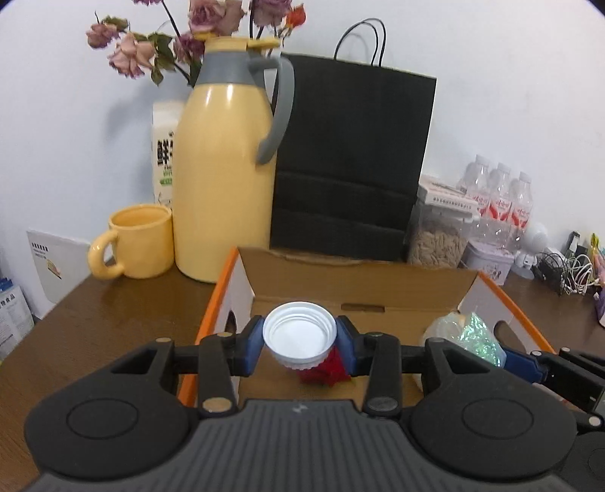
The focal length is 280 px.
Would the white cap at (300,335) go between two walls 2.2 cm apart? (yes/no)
No
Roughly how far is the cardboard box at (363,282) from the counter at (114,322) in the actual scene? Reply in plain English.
Close to 30.1 cm.
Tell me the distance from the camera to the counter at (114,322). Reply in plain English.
Somewhere near 26.4 cm.
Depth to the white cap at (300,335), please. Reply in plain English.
It's 13.7 cm away.
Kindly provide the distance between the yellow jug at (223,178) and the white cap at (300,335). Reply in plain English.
I'd say 23.1 cm.
